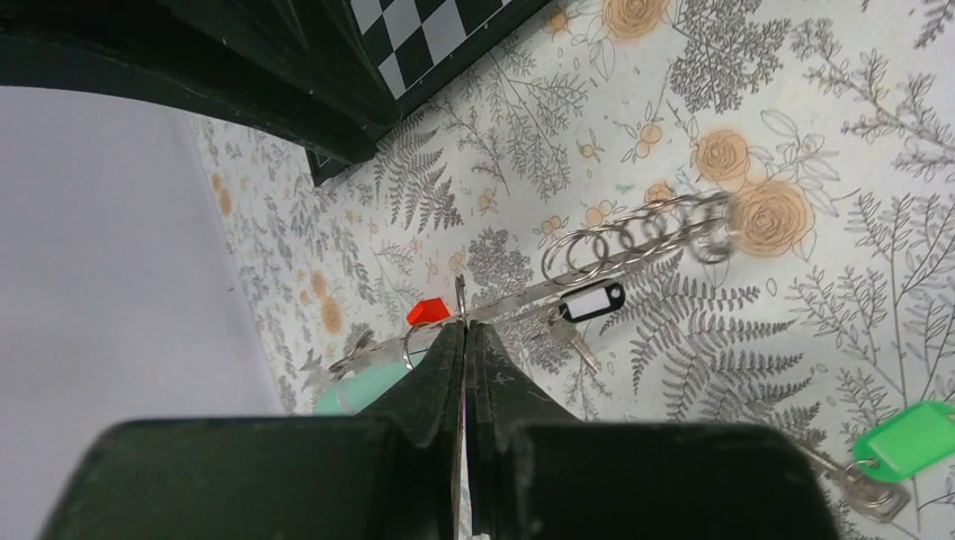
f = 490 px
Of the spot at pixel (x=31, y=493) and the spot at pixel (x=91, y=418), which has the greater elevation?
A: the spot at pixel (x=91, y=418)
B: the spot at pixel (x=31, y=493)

B: the spot at pixel (x=31, y=493)

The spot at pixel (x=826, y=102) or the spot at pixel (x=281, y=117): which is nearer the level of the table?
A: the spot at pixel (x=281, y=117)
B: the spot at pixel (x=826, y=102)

B: the spot at pixel (x=826, y=102)

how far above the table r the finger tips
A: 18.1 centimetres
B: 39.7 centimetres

A: 18.1 centimetres

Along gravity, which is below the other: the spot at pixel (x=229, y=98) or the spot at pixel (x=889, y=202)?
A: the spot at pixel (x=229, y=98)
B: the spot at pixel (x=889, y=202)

B: the spot at pixel (x=889, y=202)

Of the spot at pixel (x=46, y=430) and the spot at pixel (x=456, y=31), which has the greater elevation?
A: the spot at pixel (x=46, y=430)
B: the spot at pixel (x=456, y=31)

A: the spot at pixel (x=46, y=430)

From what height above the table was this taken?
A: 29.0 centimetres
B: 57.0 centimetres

A: 29.0 centimetres

